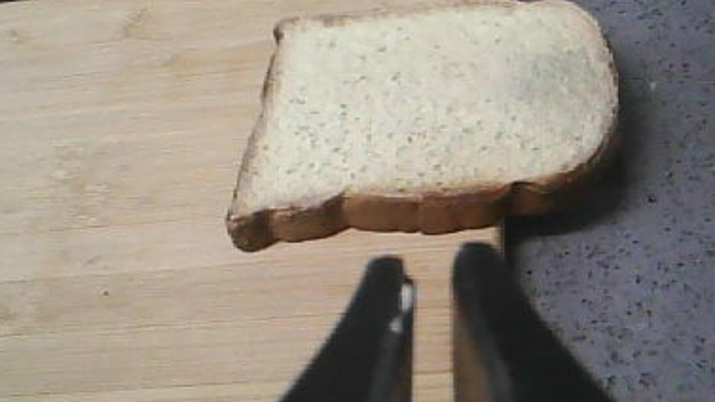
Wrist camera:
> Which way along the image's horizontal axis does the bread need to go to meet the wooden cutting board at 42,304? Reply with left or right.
Left.
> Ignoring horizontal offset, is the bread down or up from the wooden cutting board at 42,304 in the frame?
Up.
